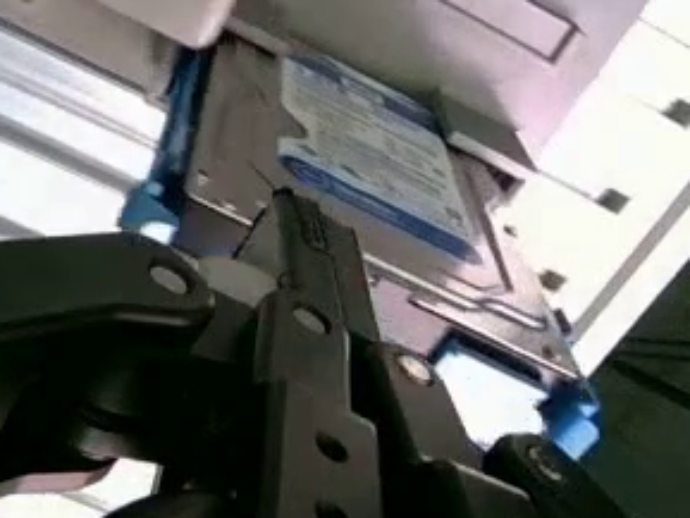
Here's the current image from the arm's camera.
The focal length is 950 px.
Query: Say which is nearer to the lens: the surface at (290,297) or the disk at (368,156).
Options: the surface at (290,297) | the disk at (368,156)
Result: the surface at (290,297)
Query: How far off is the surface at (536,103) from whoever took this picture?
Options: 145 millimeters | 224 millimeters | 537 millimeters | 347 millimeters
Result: 347 millimeters
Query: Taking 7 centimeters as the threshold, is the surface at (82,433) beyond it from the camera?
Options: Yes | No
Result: Yes
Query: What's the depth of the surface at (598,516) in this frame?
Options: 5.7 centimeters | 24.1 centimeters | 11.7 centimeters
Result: 11.7 centimeters
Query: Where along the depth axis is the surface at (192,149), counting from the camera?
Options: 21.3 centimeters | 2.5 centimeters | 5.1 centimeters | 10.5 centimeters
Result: 21.3 centimeters
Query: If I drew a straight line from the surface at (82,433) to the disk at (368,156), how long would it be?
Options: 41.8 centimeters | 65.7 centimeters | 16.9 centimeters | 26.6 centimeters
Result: 16.9 centimeters
